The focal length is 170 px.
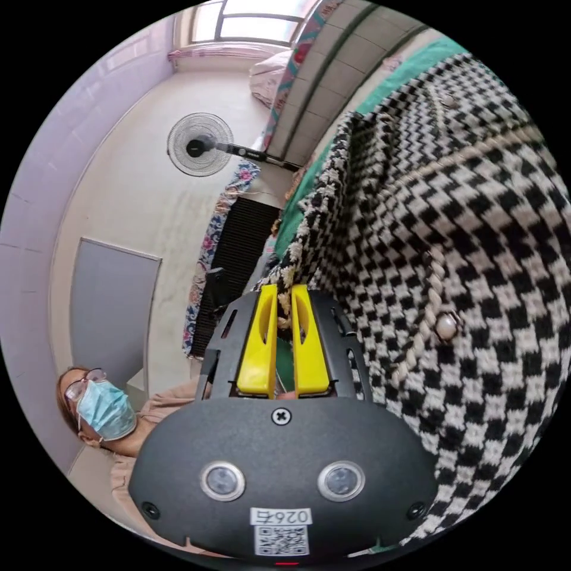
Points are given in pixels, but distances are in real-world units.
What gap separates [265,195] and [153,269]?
1.41 metres

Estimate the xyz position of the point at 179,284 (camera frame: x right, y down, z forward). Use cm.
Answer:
(-111.4, -6.1, 151.3)

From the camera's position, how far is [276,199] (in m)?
1.58

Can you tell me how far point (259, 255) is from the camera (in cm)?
154.9

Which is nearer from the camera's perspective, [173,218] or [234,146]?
[234,146]

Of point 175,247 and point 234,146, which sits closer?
point 234,146

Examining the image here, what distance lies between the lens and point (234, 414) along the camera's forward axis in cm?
4.4

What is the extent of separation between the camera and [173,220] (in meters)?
1.45

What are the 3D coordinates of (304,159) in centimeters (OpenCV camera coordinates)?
(17.7, -137.9, 146.9)

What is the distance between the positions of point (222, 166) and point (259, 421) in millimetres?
1638

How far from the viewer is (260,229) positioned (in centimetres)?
153.2

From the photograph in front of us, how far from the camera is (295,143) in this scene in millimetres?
1261

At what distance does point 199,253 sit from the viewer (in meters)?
1.54

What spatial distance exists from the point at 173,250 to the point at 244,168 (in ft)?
3.72

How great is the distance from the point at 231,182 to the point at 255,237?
0.66 meters

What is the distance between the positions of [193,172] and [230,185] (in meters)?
0.42

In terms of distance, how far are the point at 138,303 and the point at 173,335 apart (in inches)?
21.49

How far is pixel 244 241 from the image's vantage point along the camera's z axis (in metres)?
1.51

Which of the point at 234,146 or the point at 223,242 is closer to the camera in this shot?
the point at 234,146

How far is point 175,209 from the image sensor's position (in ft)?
4.72

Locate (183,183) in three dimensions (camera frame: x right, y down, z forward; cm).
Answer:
(-115.6, -117.3, 142.6)
